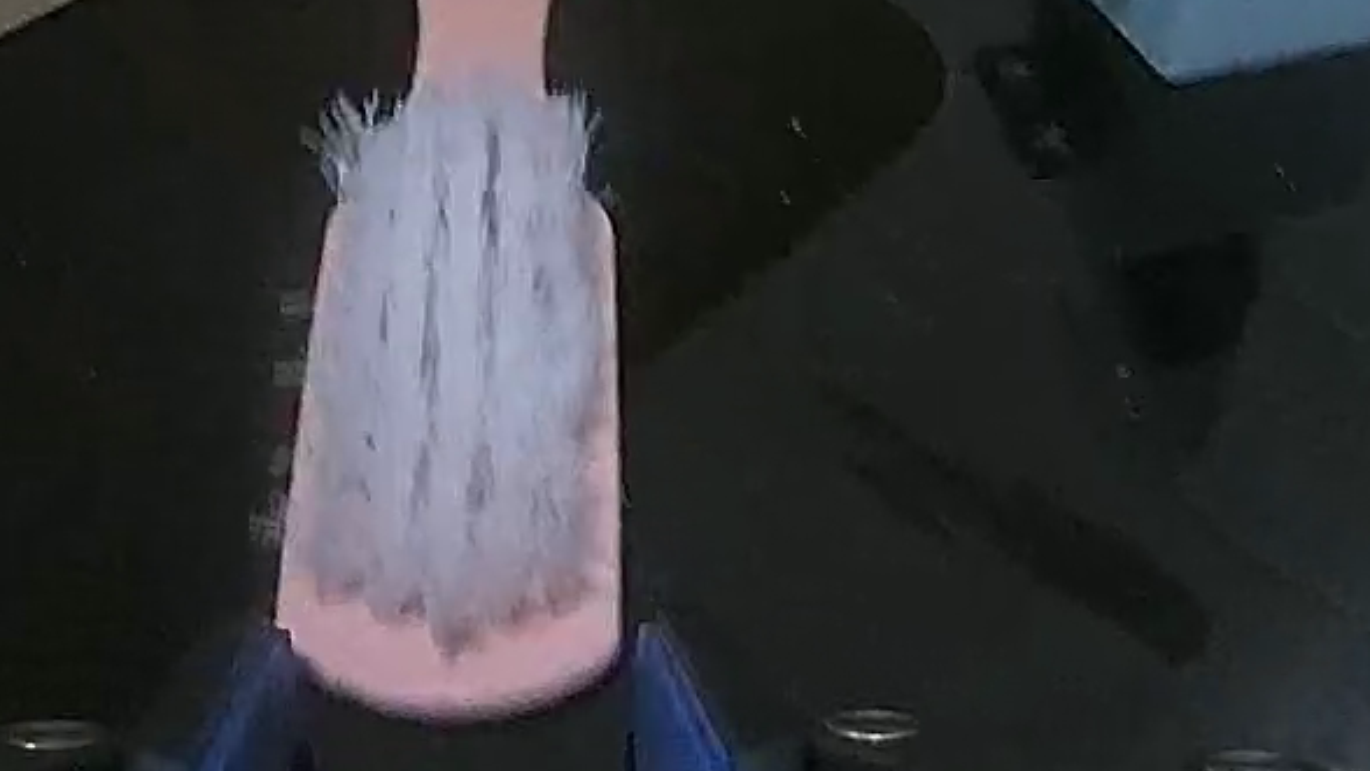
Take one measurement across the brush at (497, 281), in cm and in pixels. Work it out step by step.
Actual size ~ 3.6 cm
Opposite edges: (315, 281), (616, 281)
Apparent size = 616 - 315 = 301 px
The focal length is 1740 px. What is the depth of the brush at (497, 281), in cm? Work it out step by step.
Distance from the camera = focal length * actual size / apparent size = 1740 * 3.6 / 301 = 20.8 cm
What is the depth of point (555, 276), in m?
0.202
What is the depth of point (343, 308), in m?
0.202
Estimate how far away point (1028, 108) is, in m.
0.240
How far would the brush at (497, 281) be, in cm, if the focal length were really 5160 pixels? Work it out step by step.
Distance from the camera = focal length * actual size / apparent size = 5160 * 3.6 / 301 = 61.7 cm
